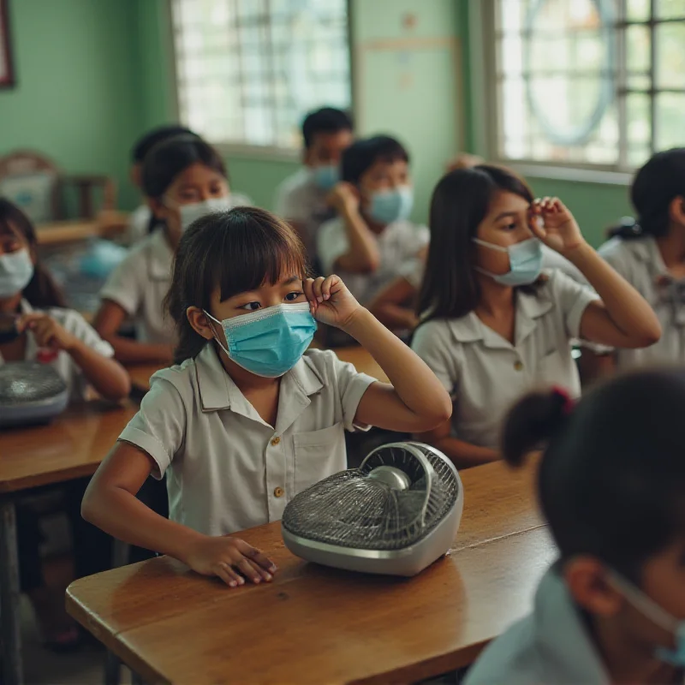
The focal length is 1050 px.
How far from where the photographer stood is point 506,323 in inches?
92.5

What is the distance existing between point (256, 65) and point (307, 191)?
287cm

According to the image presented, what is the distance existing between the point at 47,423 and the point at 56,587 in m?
0.80

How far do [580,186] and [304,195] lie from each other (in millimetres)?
1262

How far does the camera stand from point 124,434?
1.69 m

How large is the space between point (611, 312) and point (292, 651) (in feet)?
4.14

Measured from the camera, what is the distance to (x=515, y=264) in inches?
90.2

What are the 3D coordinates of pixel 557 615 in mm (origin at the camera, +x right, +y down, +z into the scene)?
(200, 253, 974)

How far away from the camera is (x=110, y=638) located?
1.34 metres

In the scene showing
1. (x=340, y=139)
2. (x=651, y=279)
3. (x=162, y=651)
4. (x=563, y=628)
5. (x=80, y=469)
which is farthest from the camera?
(x=340, y=139)

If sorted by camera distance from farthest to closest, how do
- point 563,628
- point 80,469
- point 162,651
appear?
1. point 80,469
2. point 162,651
3. point 563,628

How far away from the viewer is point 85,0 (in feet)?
26.0

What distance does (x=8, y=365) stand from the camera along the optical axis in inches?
93.4

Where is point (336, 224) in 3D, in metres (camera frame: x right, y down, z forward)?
(-0.02, -0.44, 3.91)

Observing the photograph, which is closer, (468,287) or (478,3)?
(468,287)

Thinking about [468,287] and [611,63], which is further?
[611,63]

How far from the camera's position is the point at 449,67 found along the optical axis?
5.56 metres

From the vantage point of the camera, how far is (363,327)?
69.4 inches

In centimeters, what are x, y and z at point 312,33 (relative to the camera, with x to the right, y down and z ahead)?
(-19, -189, 641)

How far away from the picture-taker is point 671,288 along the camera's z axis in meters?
2.66

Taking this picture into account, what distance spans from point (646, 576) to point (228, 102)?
23.1 feet

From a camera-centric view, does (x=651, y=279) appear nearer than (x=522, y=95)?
Yes

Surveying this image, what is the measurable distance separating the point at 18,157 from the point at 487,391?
6.23 m
